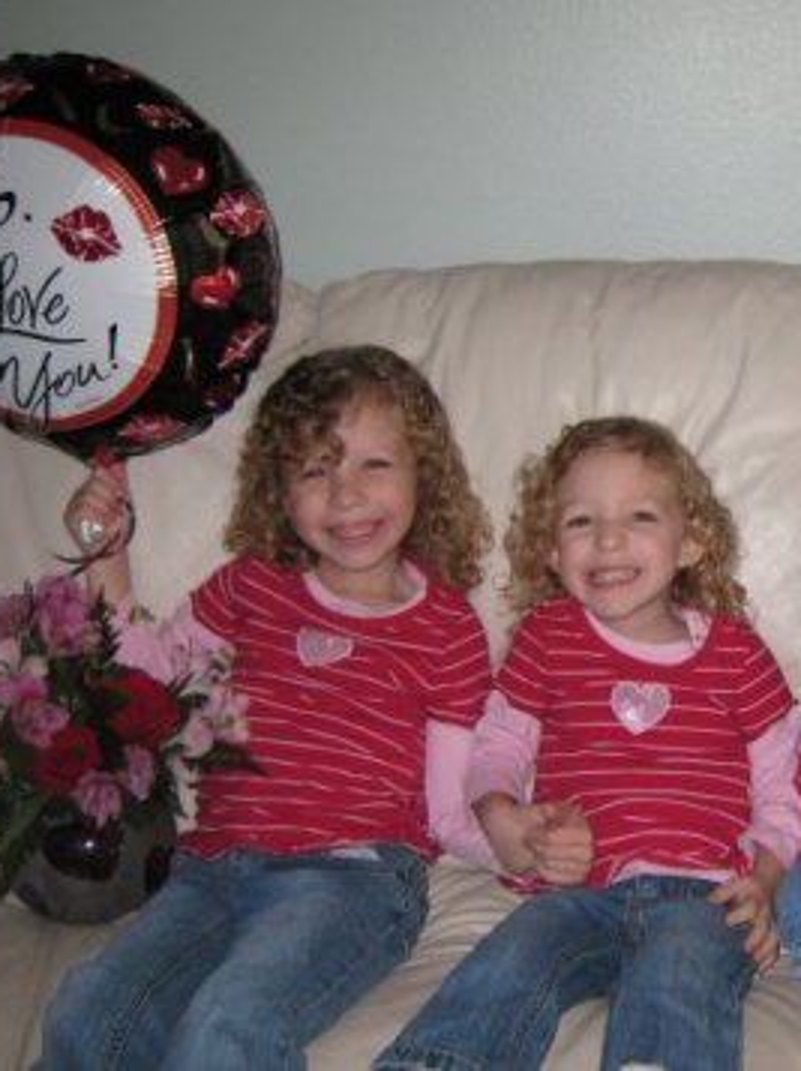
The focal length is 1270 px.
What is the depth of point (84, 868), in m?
1.416
